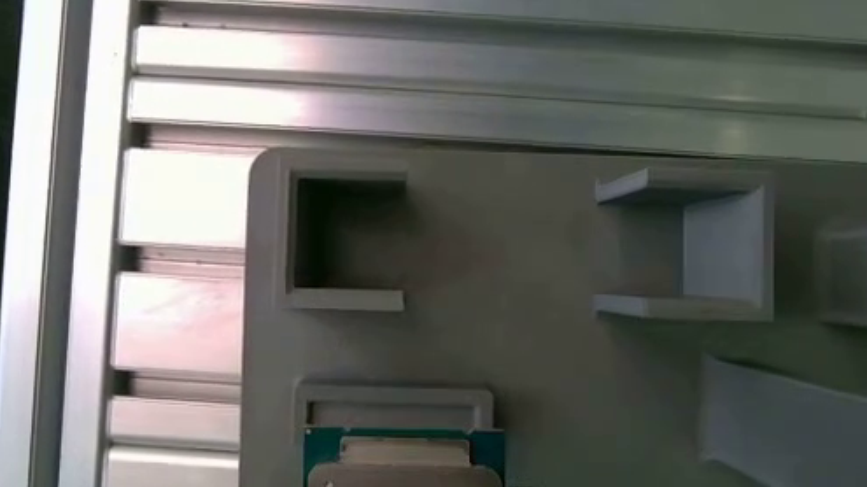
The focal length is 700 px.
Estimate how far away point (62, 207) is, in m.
0.225
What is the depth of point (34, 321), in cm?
22.2
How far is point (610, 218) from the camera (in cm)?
21.4
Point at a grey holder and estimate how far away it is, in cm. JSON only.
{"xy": [697, 225], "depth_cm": 20.4}
